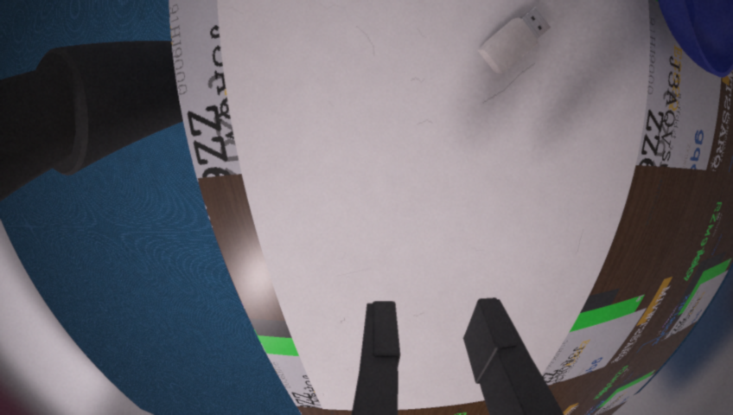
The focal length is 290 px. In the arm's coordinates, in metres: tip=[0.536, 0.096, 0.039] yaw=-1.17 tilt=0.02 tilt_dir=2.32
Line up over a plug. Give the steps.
Plug: at (513, 41)
Spot straight below the gripper: (414, 231)
Offset right in the picture ≈ 0.035 m
Offset up in the picture ≈ 0.103 m
Picture right, in the arm's axes = (cos(yaw), sin(yaw)) = (cos(-1.17), sin(-1.17)) = (0.390, -0.921)
Picture up, in the arm's axes = (-sin(yaw), cos(yaw)) = (0.921, 0.390)
Move = offset right × picture right + offset up × picture up = 0.035 × (0.390, -0.921) + 0.103 × (0.921, 0.390) = (0.109, 0.008) m
Target = tip + move = (0.536, 0.096) + (0.109, 0.008) = (0.645, 0.104) m
Distance to move = √(0.109² + 0.008²) = 0.109 m
Lined up already (within 0.02 m)? 0.109 ≥ 0.02, so no
